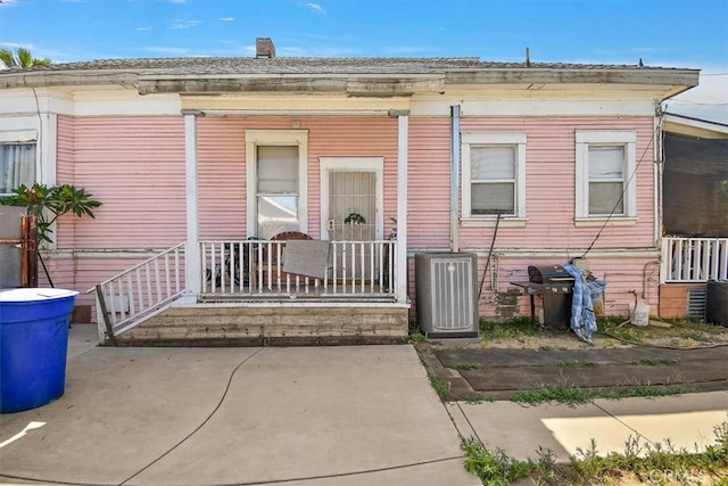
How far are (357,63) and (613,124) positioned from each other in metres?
4.57

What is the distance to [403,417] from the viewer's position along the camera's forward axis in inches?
134

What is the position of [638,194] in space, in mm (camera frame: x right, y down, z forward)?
(4485, -799, 6855)

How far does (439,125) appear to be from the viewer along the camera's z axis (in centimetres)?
681

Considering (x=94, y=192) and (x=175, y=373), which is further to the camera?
(x=94, y=192)

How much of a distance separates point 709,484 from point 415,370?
98.2 inches

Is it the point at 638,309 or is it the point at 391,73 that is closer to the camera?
the point at 391,73

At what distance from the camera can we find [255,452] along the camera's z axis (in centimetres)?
288

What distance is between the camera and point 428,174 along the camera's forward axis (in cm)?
684

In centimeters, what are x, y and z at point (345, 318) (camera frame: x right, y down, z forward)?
(-25, 101, 562)

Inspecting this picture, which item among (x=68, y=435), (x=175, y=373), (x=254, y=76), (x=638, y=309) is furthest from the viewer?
(x=638, y=309)

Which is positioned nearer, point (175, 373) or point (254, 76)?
point (175, 373)

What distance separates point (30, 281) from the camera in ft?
18.1

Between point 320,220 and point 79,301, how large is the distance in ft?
13.5

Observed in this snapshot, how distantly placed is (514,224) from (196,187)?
4.91 m

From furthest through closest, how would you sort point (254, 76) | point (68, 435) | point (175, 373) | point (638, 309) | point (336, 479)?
1. point (638, 309)
2. point (254, 76)
3. point (175, 373)
4. point (68, 435)
5. point (336, 479)

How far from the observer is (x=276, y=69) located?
567cm

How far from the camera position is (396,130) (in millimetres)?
6871

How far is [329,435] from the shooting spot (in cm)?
311

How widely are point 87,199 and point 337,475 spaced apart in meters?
6.26

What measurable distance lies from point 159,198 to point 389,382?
4.96 meters

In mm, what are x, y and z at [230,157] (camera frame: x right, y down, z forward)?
(-2196, -1402, 6898)

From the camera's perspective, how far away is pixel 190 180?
568cm
